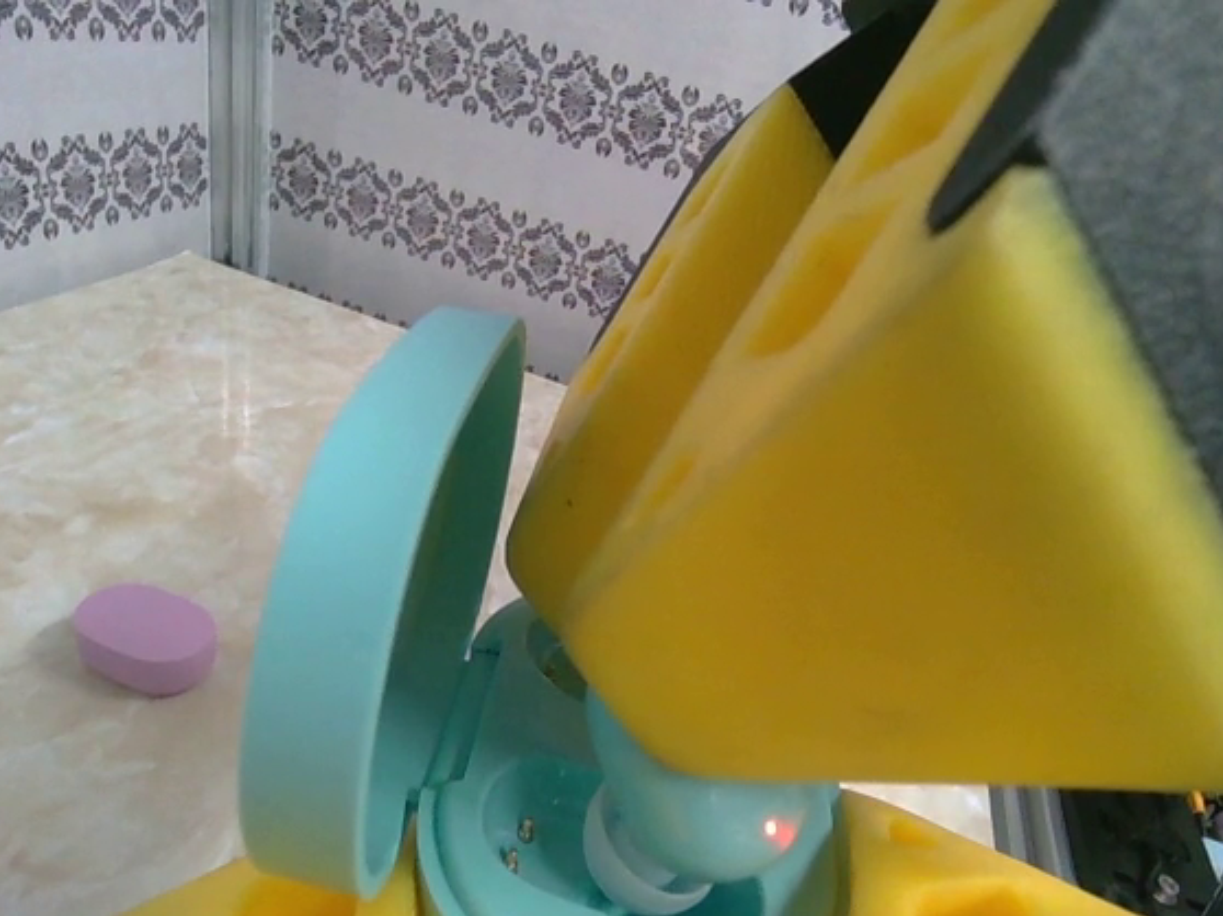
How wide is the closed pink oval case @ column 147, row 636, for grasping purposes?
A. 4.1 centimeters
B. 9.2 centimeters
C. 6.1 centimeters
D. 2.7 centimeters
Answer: C. 6.1 centimeters
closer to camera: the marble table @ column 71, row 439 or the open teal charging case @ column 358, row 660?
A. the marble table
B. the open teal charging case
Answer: B. the open teal charging case
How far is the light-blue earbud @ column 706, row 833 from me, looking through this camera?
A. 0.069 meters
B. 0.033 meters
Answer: A. 0.069 meters
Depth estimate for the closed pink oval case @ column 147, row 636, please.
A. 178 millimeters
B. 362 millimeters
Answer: B. 362 millimeters
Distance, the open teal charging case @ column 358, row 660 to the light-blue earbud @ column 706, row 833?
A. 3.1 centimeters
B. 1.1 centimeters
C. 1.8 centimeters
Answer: A. 3.1 centimeters
